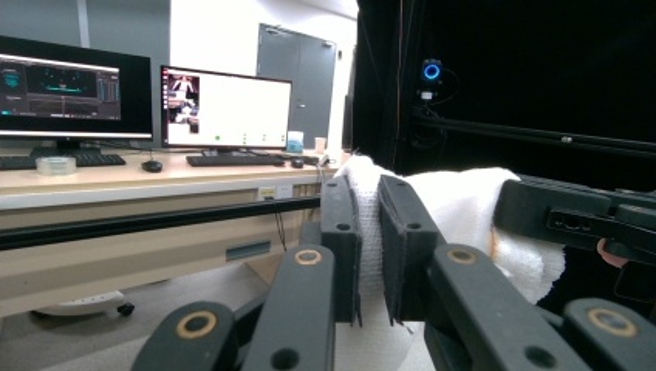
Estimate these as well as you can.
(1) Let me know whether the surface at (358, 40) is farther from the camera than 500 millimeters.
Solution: Yes.
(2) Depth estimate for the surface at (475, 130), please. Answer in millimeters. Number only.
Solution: 1176
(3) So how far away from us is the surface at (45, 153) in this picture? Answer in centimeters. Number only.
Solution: 131
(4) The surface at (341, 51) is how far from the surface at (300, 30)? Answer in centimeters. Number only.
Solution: 75
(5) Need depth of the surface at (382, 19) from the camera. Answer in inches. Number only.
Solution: 48
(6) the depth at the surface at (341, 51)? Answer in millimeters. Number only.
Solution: 5110
